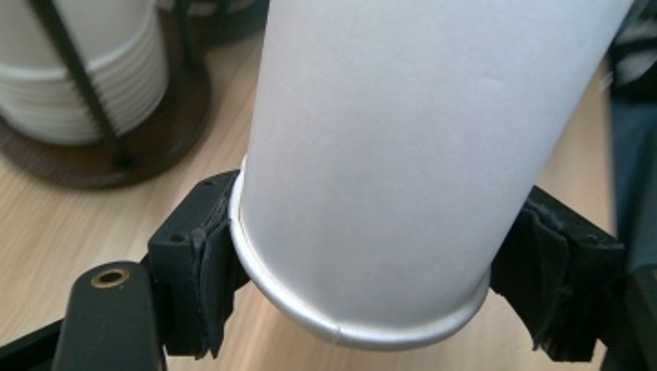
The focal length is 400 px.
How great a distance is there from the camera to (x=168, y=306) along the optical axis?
2.60 inches

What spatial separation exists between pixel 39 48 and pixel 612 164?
1.063 ft

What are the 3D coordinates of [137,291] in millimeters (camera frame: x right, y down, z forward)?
(-30, 17, 61)

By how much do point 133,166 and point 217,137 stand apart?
0.147ft

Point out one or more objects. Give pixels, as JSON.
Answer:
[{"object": "cup", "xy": [410, 131]}]

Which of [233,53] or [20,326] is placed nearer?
[20,326]

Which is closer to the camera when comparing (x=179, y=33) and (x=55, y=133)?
(x=55, y=133)

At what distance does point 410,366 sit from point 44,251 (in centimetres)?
16.9

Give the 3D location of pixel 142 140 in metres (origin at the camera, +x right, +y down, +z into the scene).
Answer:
(-0.088, -0.021, 0.185)

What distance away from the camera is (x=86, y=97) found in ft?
0.43

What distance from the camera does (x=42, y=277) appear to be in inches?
6.38

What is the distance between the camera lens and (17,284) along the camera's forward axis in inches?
6.26

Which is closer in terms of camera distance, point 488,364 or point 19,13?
point 19,13

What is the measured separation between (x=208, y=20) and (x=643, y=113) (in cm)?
30.4

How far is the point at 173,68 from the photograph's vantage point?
0.21 m

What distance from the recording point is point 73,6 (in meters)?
0.13

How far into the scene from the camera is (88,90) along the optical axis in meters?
0.13

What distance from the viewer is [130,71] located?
0.528 ft
